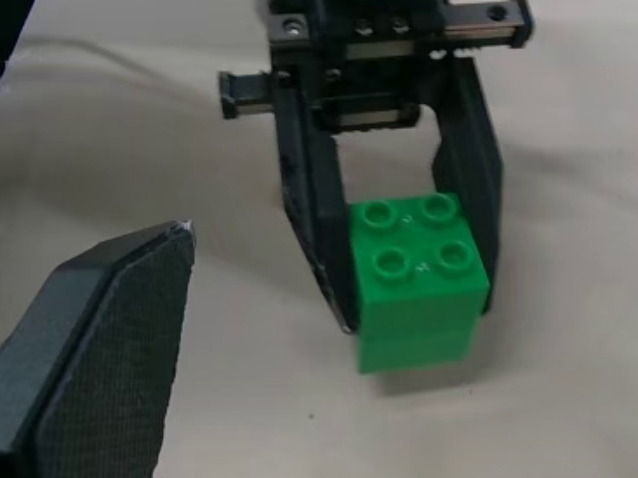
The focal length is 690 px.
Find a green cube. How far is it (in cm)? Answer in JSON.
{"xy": [423, 285], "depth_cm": 17.9}
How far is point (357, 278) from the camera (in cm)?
18.1
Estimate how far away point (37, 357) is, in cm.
6.4
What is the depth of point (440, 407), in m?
0.196
